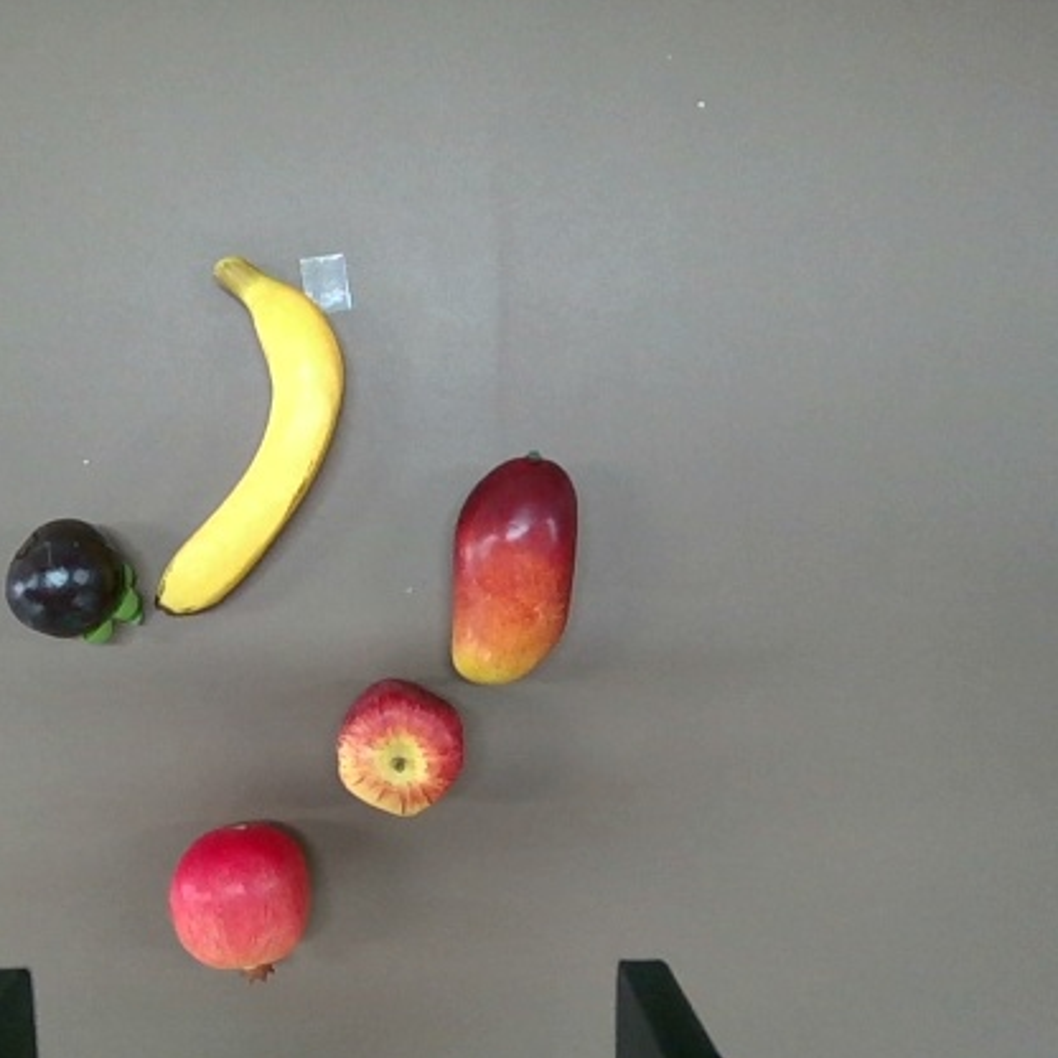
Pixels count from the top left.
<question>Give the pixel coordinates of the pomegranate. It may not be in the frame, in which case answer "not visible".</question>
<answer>240,893</answer>
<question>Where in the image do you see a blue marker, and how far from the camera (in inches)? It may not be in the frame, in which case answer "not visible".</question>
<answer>not visible</answer>
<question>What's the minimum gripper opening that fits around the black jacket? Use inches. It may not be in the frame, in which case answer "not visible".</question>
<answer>not visible</answer>
